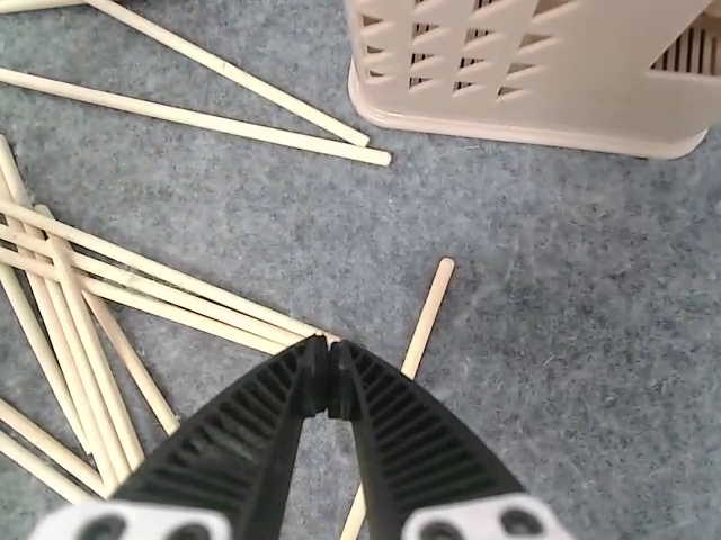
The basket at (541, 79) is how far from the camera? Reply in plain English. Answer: By my estimate, the basket at (541, 79) is 16.4 cm from the camera.
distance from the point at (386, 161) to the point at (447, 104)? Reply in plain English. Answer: The point at (447, 104) lies at a distance from the point at (386, 161) of about 3.3 cm.
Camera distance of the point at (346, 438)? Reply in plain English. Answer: The point at (346, 438) appears at a camera distance of 19.6 cm.
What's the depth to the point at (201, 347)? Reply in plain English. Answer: The point at (201, 347) sits 20.4 cm from the camera.
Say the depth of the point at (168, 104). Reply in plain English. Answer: From the lens, the point at (168, 104) is about 21.9 cm away.
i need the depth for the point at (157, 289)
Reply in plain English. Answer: The point at (157, 289) lies at roughly 20.4 cm from the camera.
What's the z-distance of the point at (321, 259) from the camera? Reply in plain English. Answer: From the lens, the point at (321, 259) is about 20.6 cm away.
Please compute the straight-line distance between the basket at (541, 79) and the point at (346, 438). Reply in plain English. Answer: The direct distance between the basket at (541, 79) and the point at (346, 438) works out to 14.5 cm.
